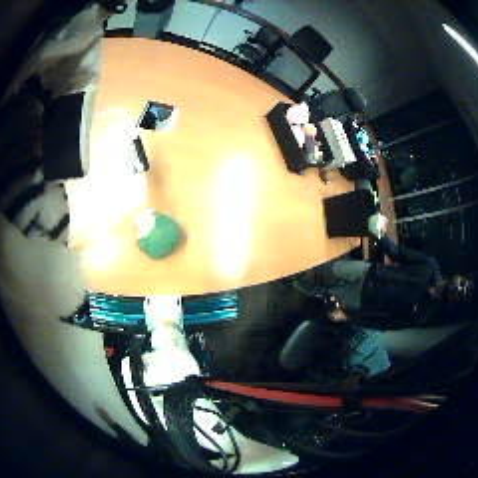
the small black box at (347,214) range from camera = 803 mm
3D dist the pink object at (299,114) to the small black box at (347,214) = 662 mm
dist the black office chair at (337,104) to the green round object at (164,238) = 2098 mm
